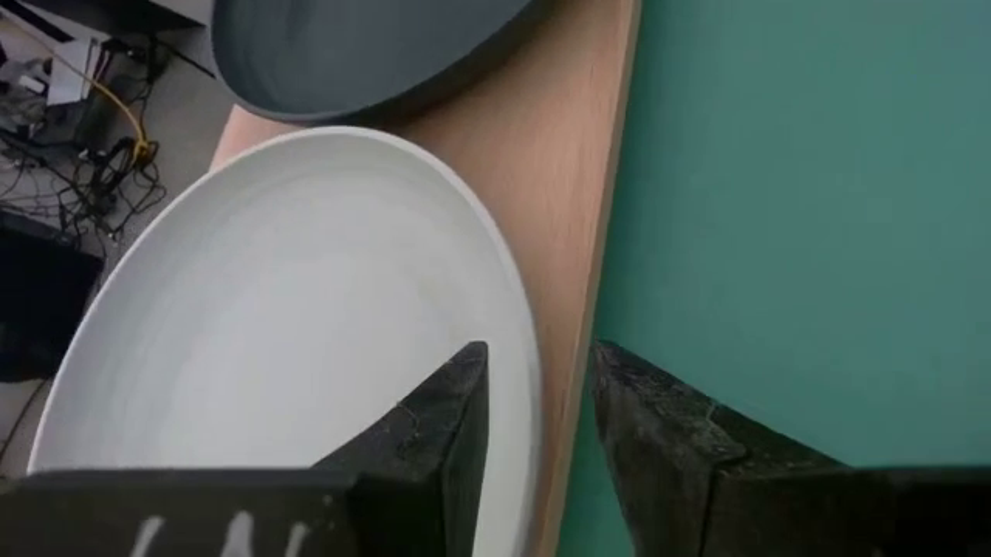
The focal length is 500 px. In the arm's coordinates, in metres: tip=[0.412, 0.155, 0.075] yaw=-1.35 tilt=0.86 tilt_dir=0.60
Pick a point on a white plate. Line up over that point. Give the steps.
White plate: at (279, 310)
Where the gripper would land: (582, 396)
Gap right in the picture ≈ -0.118 m
Gap up in the picture ≈ 0.044 m
Picture right, in the arm's axes = (cos(yaw), sin(yaw)) = (cos(-1.35), sin(-1.35)) = (0.219, -0.976)
Picture up, in the arm's axes = (-sin(yaw), cos(yaw)) = (0.976, 0.219)
Move = gap right × picture right + gap up × picture up = -0.118 × (0.219, -0.976) + 0.044 × (0.976, 0.219) = (0.017, 0.125) m
Target = tip + move = (0.412, 0.155) + (0.017, 0.125) = (0.429, 0.280) m
Length of the move = √(0.017² + 0.125²) = 0.126 m
Lined up before moving (within 0.02 m)? 0.126 ≥ 0.02, so no
